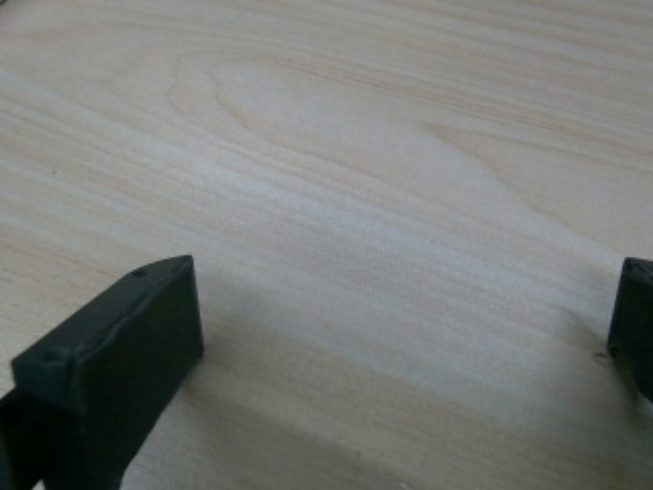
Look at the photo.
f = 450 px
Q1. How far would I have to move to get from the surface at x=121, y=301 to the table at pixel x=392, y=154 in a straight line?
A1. 8.1 cm

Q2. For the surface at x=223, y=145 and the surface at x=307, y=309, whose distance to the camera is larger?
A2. the surface at x=223, y=145

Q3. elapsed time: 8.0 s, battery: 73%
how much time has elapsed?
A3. 8.0 s

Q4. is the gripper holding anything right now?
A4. no, it's empty

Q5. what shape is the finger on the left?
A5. a blocky wedge

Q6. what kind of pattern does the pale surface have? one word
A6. woodgrain

